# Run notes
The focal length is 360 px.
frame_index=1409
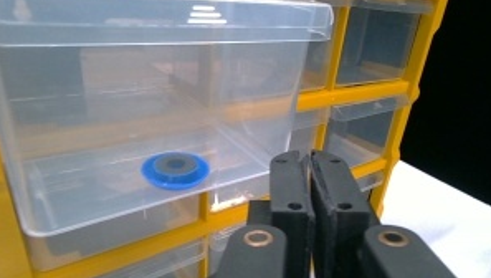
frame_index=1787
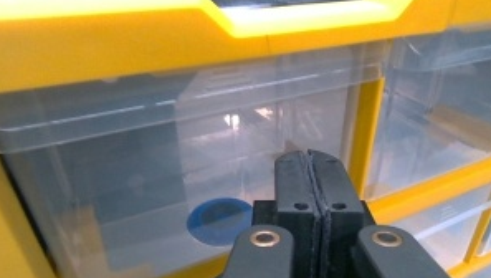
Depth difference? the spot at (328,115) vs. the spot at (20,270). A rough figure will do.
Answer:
Relative to the camera, the spot at (328,115) is deeper than the spot at (20,270) by 33 millimetres.
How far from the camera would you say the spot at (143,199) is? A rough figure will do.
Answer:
Along the camera's viewing axis, the spot at (143,199) is 101 millimetres out.
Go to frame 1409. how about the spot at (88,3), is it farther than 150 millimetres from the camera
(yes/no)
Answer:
No.
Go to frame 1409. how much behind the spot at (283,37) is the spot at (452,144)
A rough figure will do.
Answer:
From the viewpoint, the spot at (452,144) is farther than the spot at (283,37) by approximately 1043 millimetres.
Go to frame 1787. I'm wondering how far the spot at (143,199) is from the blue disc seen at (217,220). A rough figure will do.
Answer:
The 3D distance between the blue disc seen at (217,220) and the spot at (143,199) comes to 27 millimetres.
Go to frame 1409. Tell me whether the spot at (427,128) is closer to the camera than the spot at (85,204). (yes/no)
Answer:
No.
